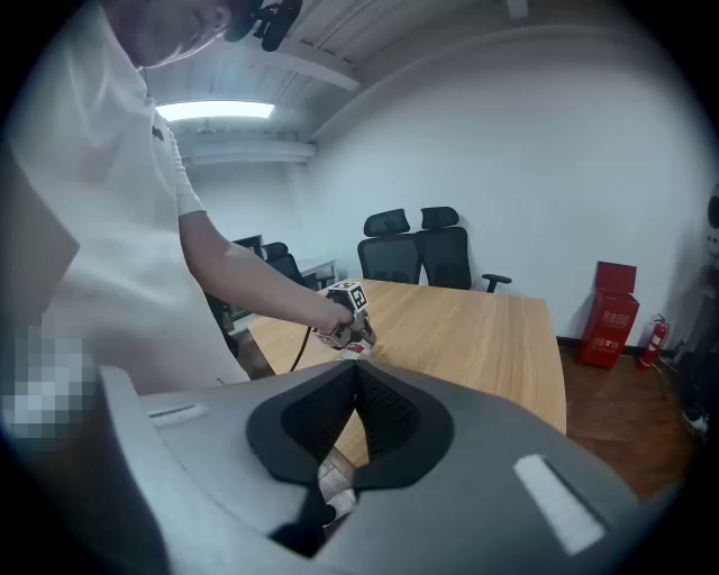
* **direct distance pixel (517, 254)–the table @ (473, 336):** 888 mm.
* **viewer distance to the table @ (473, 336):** 419 mm.
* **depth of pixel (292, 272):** 1289 mm.
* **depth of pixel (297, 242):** 2149 mm.
